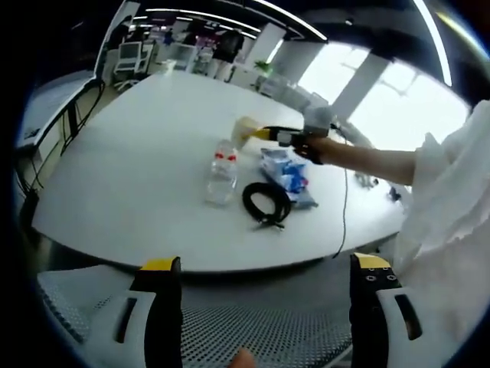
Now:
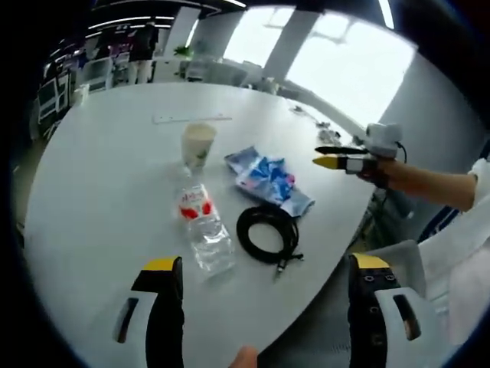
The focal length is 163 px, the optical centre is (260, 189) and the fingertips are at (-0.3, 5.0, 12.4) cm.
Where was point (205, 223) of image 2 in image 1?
[224, 167]
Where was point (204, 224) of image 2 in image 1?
[224, 168]
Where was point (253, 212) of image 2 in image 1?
[262, 185]
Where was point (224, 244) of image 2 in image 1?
[229, 186]
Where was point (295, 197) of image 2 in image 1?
[302, 195]
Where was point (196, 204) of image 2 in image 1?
[225, 153]
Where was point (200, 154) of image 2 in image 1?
[244, 136]
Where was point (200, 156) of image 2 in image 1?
[243, 137]
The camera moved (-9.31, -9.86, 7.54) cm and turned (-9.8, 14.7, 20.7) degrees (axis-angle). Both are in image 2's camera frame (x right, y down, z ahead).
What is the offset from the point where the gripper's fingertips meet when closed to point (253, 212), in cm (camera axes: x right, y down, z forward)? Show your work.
In image 1: (262, 185)
Lens distortion: small
With the camera's turn undone = (262, 185) rotated by (9.8, -14.7, -20.7) degrees = (213, 164)
Disparity in y = 164 - 212 = -48 px
Pixels from centre = 164 - 189 = -25 px
Depth = (focal length × move down - pixels from centre × move ahead) / disparity = (163 × (-9.86) - (-25) × 7.54) / (-48) = (-1607.18 - (-188.5)) / (-48) = -1418.68 / (-48) = 29.6 cm
Right of the camera = (x - centre x) × depth / focal length = (253 - 260) × 29.6 / 163 = -1.3 cm
Down from the camera = (y - centre y) × depth / focal length = (212 - 189) × 29.6 / 163 = 4.2 cm
Offset = (right, down, depth) - fingertips = (-1.3, 4.2, 29.6) - (-0.3, 5.0, 12.4) = (-1.0, -0.8, 17.2) cm
Is that point where the fingertips would close? no
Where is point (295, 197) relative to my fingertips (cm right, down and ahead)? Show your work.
In image 1: (302, 195)
Lens distortion: small
With the camera's turn undone = (302, 195) rotated by (9.8, -14.7, -20.7) degrees = (255, 160)
Disparity in x = 255 - 295 = -40 px
Pixels from centre = 255 - 260 = -5 px
Depth = (focal length × move right - pixels from centre × move ahead) / disparity = (163 × (-9.31) - (-5) × 7.54) / (-40) = (-1517.53 - (-37.7)) / (-40) = -1479.83 / (-40) = 37.0 cm
Right of the camera = (x - centre x) × depth / focal length = (295 - 260) × 37.0 / 163 = 7.9 cm
Down from the camera = (y - centre y) × depth / focal length = (197 - 189) × 37.0 / 163 = 1.8 cm
Offset = (right, down, depth) - fingertips = (7.9, 1.8, 37.0) - (-0.3, 5.0, 12.4) = (8.2, -3.2, 24.6) cm
Is that point where the fingertips would close? no
